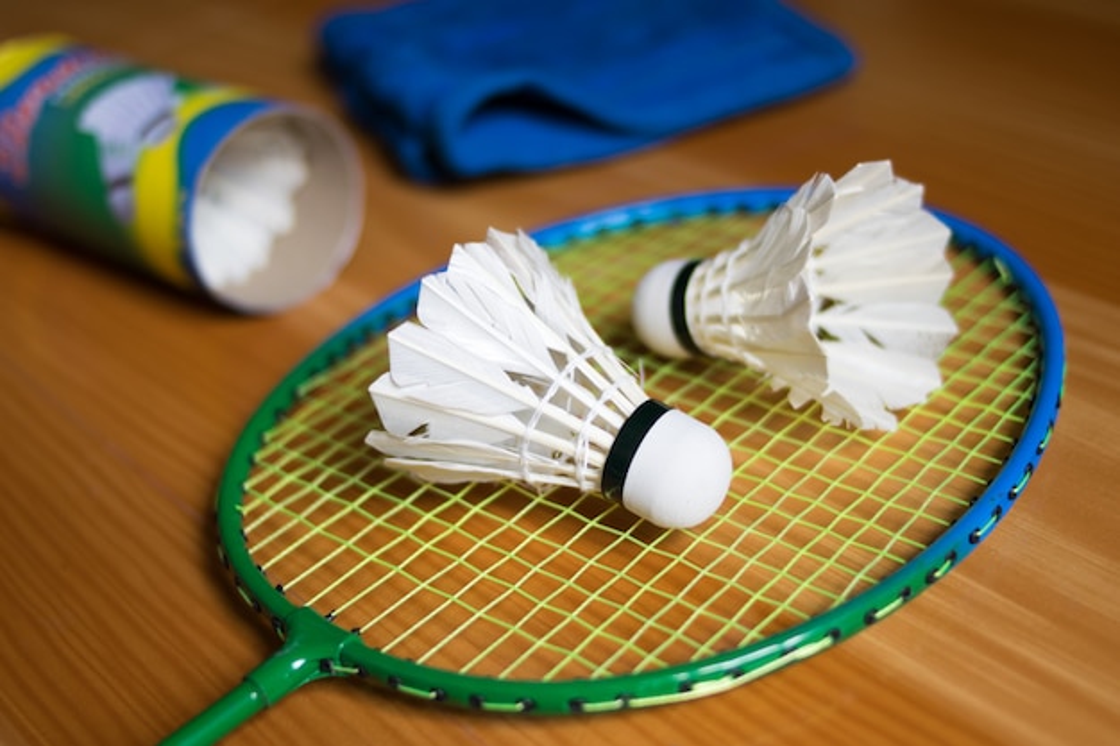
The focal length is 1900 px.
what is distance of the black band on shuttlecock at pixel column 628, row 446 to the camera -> 458 millimeters.
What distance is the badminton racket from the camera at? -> 471 millimeters.
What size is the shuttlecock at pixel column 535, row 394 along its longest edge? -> 88 millimeters.
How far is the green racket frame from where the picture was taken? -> 420 millimeters.
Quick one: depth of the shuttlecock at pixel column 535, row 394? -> 473 millimeters.
